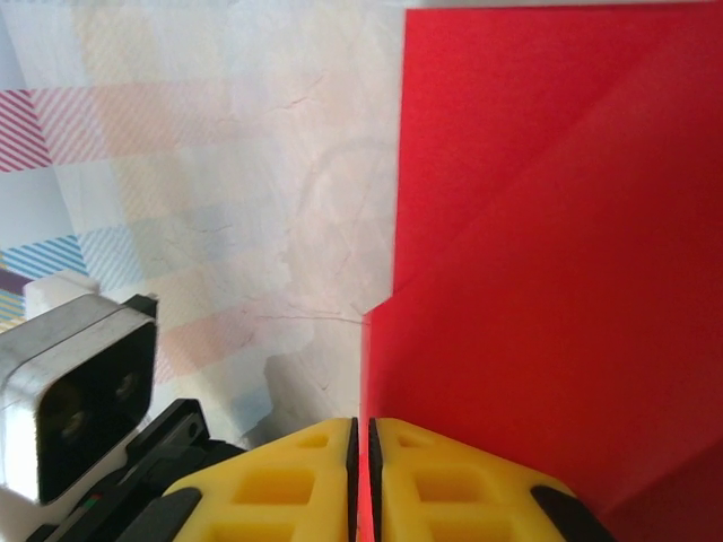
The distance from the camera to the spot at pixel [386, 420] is 8.5 cm.
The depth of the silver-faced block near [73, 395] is 11.2 cm.
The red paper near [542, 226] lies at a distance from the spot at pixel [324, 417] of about 10.1 cm.
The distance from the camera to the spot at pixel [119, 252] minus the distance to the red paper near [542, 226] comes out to 27.3 cm.
